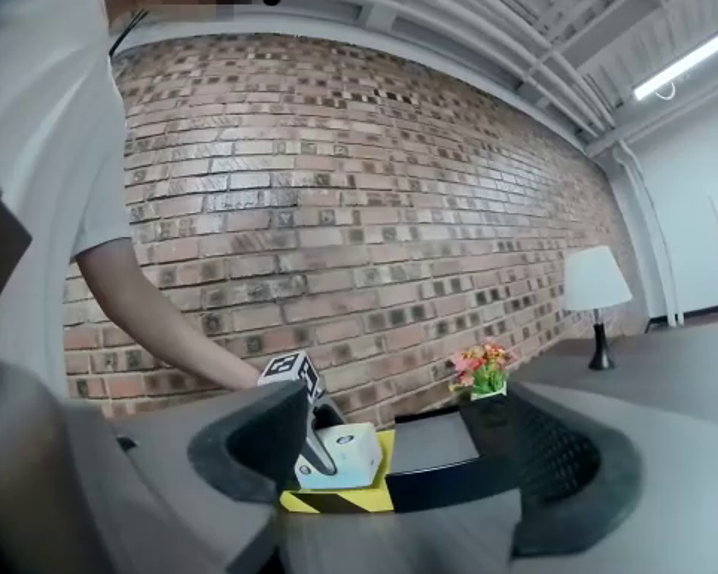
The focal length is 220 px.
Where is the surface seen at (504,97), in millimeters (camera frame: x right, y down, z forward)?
(1030, -1433, 1132)

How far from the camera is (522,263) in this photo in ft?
2.613

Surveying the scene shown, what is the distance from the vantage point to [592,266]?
0.414m

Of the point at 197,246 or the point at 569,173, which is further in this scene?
the point at 569,173

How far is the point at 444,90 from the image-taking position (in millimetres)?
913

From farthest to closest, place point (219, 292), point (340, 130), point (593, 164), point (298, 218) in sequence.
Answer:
point (593, 164) > point (340, 130) > point (298, 218) > point (219, 292)

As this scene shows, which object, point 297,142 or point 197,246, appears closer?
point 197,246

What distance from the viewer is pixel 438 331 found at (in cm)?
62.9

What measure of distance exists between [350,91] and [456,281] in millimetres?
842

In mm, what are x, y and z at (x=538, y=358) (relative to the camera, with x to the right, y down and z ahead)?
(694, 297, 695)

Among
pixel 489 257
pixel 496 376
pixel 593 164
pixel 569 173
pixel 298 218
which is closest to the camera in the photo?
pixel 496 376

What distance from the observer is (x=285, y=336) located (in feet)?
1.723

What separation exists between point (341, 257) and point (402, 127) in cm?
60.7

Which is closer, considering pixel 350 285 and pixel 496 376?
pixel 496 376

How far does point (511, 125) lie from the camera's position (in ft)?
3.477

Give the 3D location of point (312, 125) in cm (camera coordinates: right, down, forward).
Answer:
(-17.2, -52.3, 64.6)

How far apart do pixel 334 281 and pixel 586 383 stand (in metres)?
0.743

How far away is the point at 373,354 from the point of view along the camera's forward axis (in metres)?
0.570

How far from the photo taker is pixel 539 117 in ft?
4.262

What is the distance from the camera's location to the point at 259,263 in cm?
53.9

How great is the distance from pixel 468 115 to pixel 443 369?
4.089 feet

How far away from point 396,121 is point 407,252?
56.2 cm

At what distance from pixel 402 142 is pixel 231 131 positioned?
58.4cm
